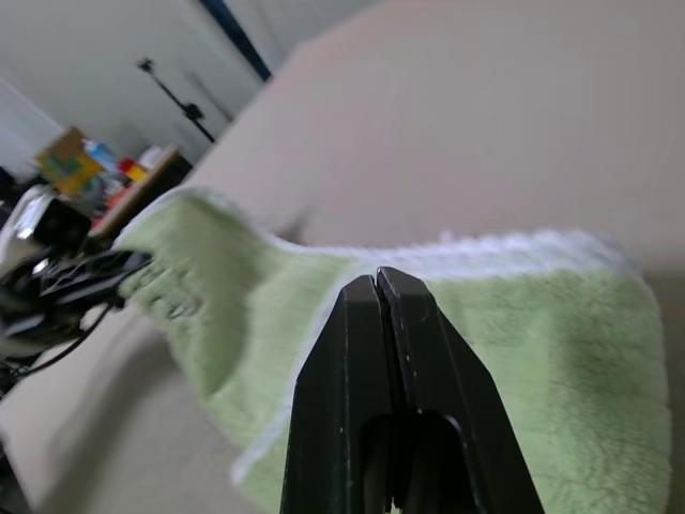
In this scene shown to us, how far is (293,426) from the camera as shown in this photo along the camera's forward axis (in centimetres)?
6.1

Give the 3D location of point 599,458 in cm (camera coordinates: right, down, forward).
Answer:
(6.4, 4.9, 10.2)

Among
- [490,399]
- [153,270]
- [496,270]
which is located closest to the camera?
[490,399]

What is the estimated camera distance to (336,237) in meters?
0.289

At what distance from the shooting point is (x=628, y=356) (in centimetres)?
10.7

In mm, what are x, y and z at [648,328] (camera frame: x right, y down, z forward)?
(80, 19, 108)

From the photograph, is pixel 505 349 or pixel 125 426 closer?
pixel 505 349

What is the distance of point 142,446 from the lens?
0.274 meters

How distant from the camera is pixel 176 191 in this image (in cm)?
29.8

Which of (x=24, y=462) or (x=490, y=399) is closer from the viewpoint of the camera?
(x=490, y=399)

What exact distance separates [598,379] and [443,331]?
0.065 meters

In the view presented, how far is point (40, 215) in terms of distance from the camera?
302 mm

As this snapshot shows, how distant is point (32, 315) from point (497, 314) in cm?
28.1

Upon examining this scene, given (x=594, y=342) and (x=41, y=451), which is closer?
(x=594, y=342)

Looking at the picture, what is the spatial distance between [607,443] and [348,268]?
0.151 meters

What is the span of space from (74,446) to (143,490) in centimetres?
13.6

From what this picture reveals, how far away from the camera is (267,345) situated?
0.779ft

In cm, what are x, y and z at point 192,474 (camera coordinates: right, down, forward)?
(-7.9, 11.8, 22.5)

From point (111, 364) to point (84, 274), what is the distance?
0.157 metres

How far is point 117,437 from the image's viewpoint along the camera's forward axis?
0.302 m

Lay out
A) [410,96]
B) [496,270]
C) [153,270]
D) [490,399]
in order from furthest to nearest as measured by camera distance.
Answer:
[410,96], [153,270], [496,270], [490,399]

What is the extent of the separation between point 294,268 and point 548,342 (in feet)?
0.576

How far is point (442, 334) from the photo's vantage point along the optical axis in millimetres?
70
